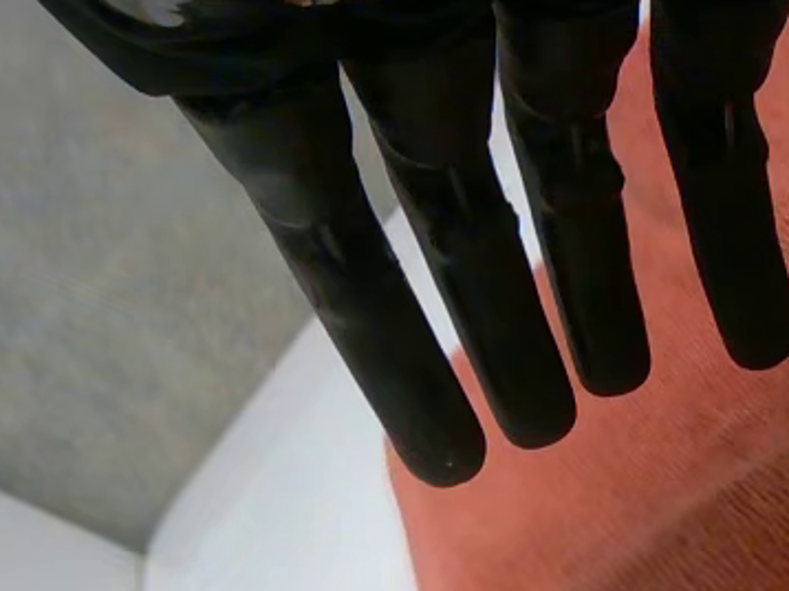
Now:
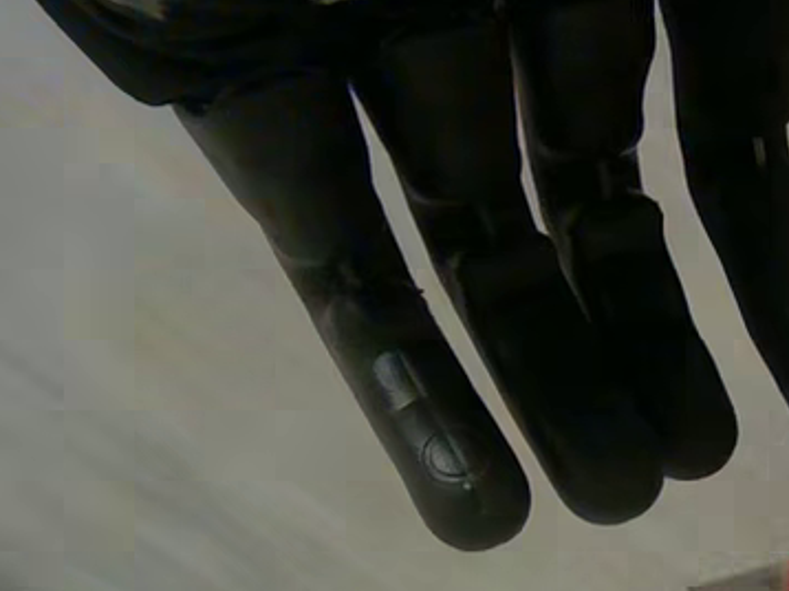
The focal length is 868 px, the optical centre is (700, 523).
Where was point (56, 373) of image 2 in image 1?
out of view
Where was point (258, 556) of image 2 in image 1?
out of view
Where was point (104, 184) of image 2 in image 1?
out of view
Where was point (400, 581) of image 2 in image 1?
out of view
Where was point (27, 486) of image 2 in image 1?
out of view
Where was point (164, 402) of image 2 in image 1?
out of view
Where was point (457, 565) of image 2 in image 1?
out of view
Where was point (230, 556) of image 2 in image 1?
out of view
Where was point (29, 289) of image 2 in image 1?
out of view
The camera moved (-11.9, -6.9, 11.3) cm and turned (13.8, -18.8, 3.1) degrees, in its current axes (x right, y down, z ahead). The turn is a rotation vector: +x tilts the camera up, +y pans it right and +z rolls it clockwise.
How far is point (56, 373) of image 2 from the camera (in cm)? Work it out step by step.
In image 1: out of view, so can't triangulate
Depth ≈ 50.1 cm
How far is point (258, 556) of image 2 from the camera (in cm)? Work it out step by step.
In image 1: out of view, so can't triangulate
Depth ≈ 54.0 cm
